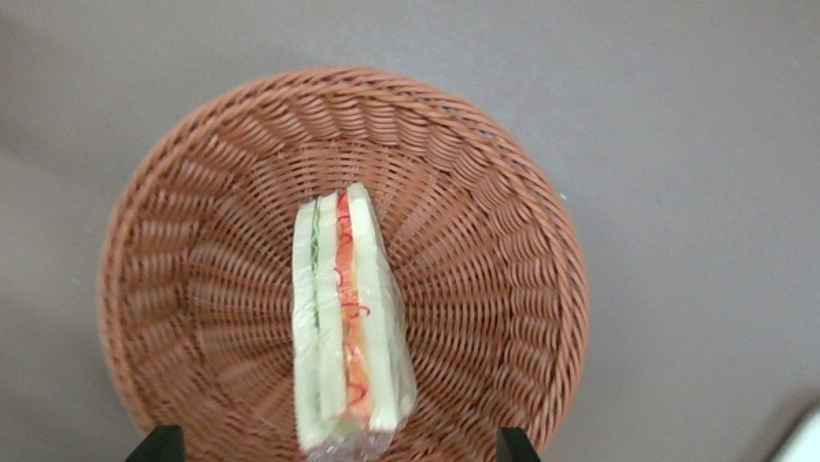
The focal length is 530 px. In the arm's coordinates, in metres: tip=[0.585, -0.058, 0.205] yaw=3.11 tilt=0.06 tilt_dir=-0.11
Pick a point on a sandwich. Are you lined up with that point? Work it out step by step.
Sandwich: pixel (342, 326)
Where the gripper would land: (371, 337)
Error right in the image ≈ -0.014 m
Error up in the image ≈ 0.005 m
Image right, in the arm's axes = (cos(yaw), sin(yaw)) = (cos(3.11), sin(3.11)) = (-1.000, 0.032)
Image up, in the arm's axes = (-sin(yaw), cos(yaw)) = (-0.032, -1.000)
Move = error right × image right + error up × image up = -0.014 × (-1.000, 0.032) + 0.005 × (-0.032, -1.000) = (0.014, -0.005) m
Target = tip + move = (0.585, -0.058) + (0.014, -0.005) = (0.599, -0.063) m
Distance to move = √(0.014² + (-0.005)²) = 0.015 m
Lined up (within 0.02 m)? 0.015 < 0.02, so yes
